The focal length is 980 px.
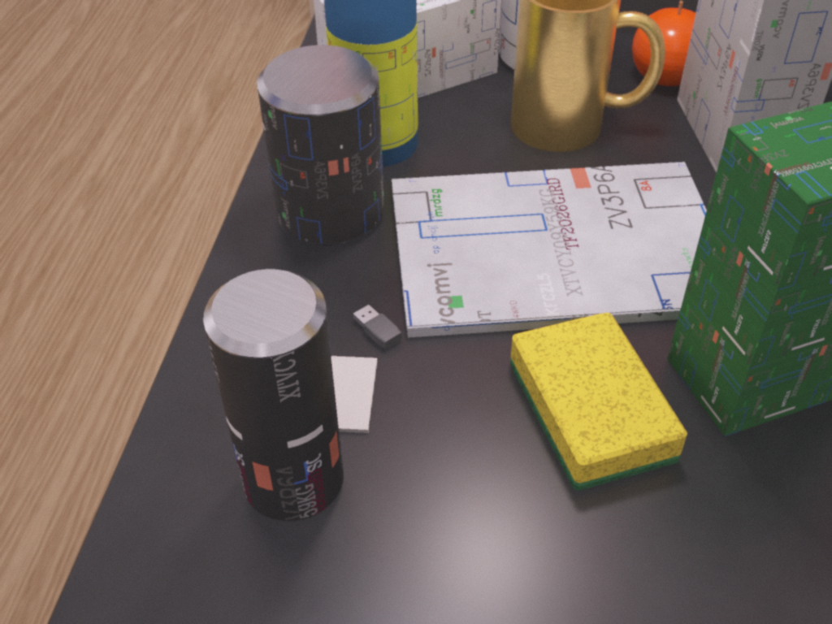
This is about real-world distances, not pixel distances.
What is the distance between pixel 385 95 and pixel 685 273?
0.761ft

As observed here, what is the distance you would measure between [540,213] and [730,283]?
189 millimetres

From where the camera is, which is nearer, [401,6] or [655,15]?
[401,6]

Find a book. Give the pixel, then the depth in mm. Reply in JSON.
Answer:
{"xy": [545, 247], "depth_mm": 633}

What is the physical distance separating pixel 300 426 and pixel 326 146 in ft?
0.68

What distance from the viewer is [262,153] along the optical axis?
72.1 centimetres

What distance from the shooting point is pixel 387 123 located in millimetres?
683

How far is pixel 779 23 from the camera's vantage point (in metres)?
0.61

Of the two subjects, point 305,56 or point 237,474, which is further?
point 305,56

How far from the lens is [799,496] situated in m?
0.51

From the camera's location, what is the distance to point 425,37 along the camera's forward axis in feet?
2.41

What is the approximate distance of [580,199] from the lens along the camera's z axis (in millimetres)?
667

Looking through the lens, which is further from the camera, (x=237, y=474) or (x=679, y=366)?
(x=679, y=366)

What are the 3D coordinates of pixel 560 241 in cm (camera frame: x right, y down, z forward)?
(9.4, -4.6, 63.7)

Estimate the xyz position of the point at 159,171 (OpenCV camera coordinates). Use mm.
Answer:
(-512, -280, 1956)

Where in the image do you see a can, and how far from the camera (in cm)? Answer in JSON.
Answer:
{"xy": [323, 143], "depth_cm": 58.6}

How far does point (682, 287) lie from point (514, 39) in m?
0.27

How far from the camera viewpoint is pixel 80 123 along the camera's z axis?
2073 millimetres

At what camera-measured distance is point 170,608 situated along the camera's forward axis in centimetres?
47.0
